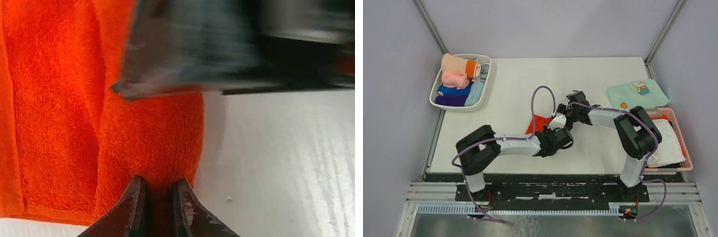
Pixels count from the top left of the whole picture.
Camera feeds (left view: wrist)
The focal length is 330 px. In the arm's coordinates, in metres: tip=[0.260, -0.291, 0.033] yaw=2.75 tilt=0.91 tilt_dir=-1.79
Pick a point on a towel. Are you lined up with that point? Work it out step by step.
Towel: pixel (57, 112)
Spot straight below the gripper: (160, 184)
Error right in the picture: about -0.056 m
Error up in the picture: about 0.035 m
Picture right, in the arm's axes = (cos(yaw), sin(yaw)) = (cos(2.75), sin(2.75)) = (-0.924, 0.382)
Picture up, in the arm's axes = (-sin(yaw), cos(yaw)) = (-0.382, -0.924)
Move = error right * picture right + error up * picture up = -0.056 * (-0.924, 0.382) + 0.035 * (-0.382, -0.924) = (0.038, -0.054) m
Goal = tip + move = (0.260, -0.291) + (0.038, -0.054) = (0.298, -0.345) m
Length of the move = sqrt(0.038^2 + (-0.054)^2) = 0.066 m
Lined up (within 0.02 m)? 0.066 >= 0.02, so no
